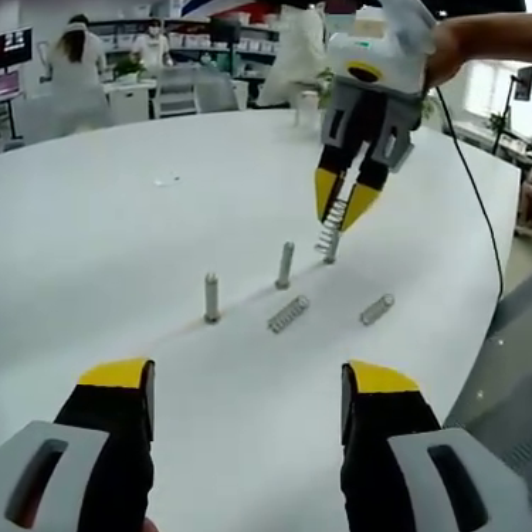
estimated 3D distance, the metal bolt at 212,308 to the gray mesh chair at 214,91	262 cm
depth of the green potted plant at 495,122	276 cm
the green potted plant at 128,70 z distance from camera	301 cm
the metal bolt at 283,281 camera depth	34 cm
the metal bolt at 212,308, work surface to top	5 cm
